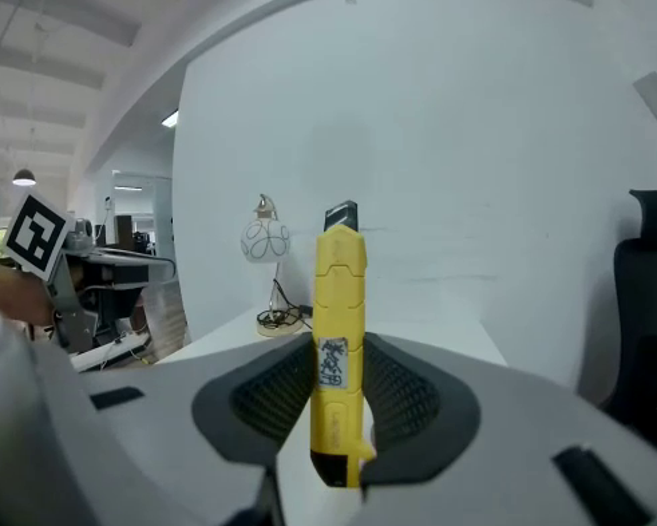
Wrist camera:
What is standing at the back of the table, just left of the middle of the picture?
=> It is a small lamp with a rounded, patterned shade.
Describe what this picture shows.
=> A gripper with dark textured fingers holds a yellow utility knife upright in front of a white table, with a lamp and a white wall behind it and a cluttered desk off to the left.
From where the camera sits, does the surface at [333, 216] lie nearer than the surface at [173, 126]?
=> yes
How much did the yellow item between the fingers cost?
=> Can't tell from the photo.
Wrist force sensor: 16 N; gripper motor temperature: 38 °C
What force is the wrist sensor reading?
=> The wrist force sensor reads 16 N.
